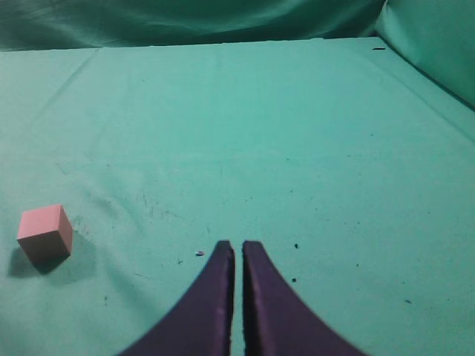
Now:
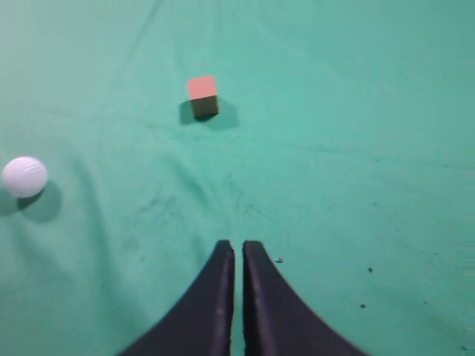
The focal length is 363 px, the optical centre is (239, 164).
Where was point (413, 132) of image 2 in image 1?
[318, 136]
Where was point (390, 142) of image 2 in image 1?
[299, 145]
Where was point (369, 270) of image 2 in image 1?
[296, 246]
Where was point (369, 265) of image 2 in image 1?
[295, 242]
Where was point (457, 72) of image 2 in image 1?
[346, 94]
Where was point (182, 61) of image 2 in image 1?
[95, 110]
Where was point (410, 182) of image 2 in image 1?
[322, 171]
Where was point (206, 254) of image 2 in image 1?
[115, 262]
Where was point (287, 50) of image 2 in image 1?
[198, 94]
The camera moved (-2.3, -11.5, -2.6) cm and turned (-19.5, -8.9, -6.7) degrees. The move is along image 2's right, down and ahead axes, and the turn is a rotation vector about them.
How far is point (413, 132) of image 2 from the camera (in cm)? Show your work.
In image 1: (318, 136)
Lens distortion: small
Corrected for the turn = (318, 136) rotated by (19.5, 8.9, 6.7) degrees = (401, 13)
Disparity in y = 13 - 132 = -119 px
Pixels from centre = 13 - 164 = -151 px
Depth = (focal length · move down - pixels from centre · move ahead) / disparity = (363 · (-11.5) - (-151) · (-2.6)) / (-119) = (-4174.5 - 392.6) / (-119) = -4567.1 / (-119) = 38.4 cm
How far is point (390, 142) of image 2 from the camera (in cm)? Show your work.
In image 1: (299, 145)
Lens distortion: small
Corrected for the turn = (299, 145) rotated by (19.5, 8.9, 6.7) degrees = (377, 22)
Disparity in y = 22 - 142 = -120 px
Pixels from centre = 22 - 164 = -142 px
Depth = (focal length · move down - pixels from centre · move ahead) / disparity = (363 · (-11.5) - (-142) · (-2.6)) / (-120) = (-4174.5 - 369.2) / (-120) = -4543.7 / (-120) = 37.9 cm
